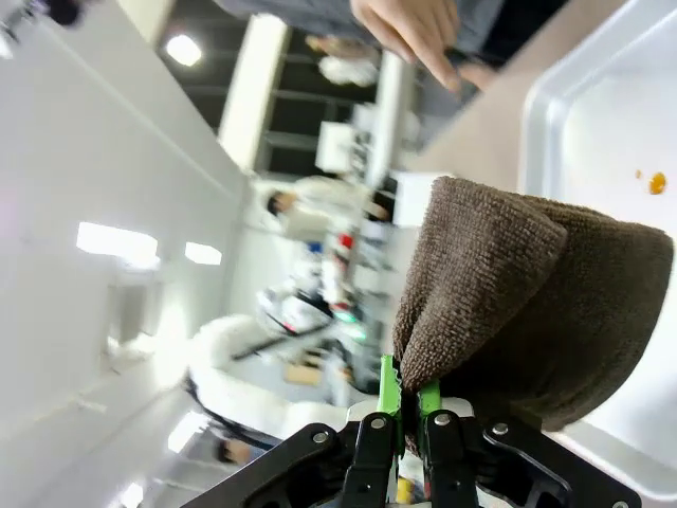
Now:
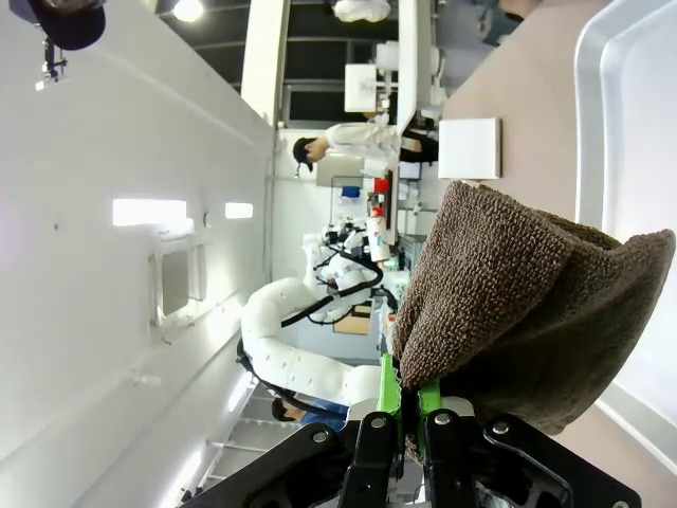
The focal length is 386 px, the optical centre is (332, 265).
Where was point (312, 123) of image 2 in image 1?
[284, 175]
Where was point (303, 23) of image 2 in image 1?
[289, 78]
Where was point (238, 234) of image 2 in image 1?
[198, 276]
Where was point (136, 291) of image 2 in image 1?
[93, 316]
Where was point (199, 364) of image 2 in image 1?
[145, 399]
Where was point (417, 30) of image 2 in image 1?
[396, 96]
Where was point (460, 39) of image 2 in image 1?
[438, 107]
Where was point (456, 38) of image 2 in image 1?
[435, 106]
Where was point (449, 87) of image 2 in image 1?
[420, 150]
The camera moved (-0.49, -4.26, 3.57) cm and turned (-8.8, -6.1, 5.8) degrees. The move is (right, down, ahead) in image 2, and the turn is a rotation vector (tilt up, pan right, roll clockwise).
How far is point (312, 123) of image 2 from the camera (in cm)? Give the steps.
Same point in image 1: (284, 175)
Lens distortion: too large to triangulate
Depth ~ 512.8 cm
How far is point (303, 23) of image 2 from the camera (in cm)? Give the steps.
Same point in image 1: (289, 78)
Lens distortion: too large to triangulate
Depth ~ 471.9 cm
